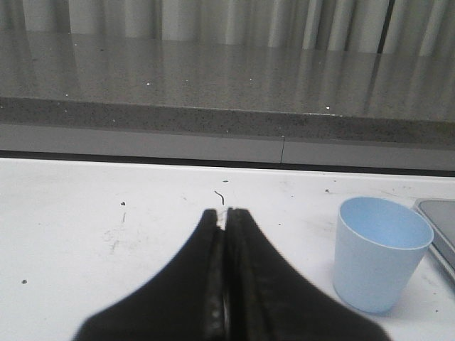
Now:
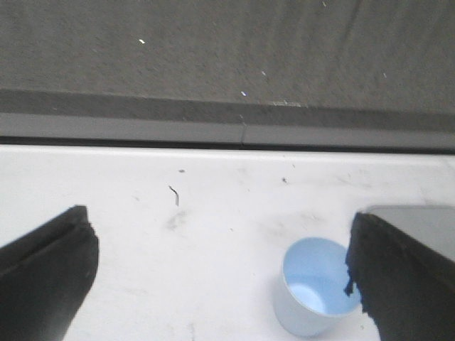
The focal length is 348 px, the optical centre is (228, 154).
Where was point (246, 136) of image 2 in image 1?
[285, 154]
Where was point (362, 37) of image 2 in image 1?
[384, 81]
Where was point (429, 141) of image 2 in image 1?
out of view
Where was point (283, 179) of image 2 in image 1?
[326, 190]
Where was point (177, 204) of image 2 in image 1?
[223, 204]
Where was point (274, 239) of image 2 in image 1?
[324, 233]
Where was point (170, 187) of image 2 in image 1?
[215, 191]
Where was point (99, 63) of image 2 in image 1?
[151, 90]
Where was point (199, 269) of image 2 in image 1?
hidden
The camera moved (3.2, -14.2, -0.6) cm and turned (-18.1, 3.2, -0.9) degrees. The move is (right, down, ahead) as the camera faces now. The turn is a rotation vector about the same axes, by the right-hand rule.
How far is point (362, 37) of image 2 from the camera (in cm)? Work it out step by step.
Same point in image 1: (384, 81)
Lens distortion: small
Corrected for the turn = (384, 81) rotated by (18.1, -3.2, 0.9) degrees = (381, -40)
Shift in y = -40 - 37 = -77 px
Pixels from centre = -40 - 154 = -194 px
Depth = (focal length * move down - pixels from centre * move ahead) / shift = (348 * (-14.2) - (-194) * (-0.6)) / (-77) = (-4941.6 - 116.4) / (-77) = -5058 / (-77) = 65.7 cm
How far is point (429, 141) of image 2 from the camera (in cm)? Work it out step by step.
Same point in image 1: out of view, so can't triangulate
Estimated depth ≈ 55.2 cm
